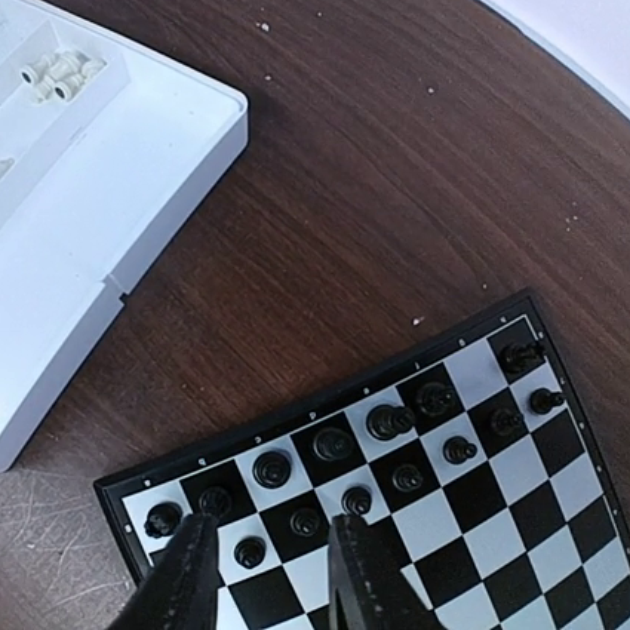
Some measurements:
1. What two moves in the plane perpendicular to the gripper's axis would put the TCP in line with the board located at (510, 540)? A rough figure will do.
5 inches right / 6 inches down.
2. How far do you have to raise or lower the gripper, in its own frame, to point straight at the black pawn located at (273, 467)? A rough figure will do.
4 inches down.
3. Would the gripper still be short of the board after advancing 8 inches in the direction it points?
No.
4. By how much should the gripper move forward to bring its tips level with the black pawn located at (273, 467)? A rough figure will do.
5 inches.
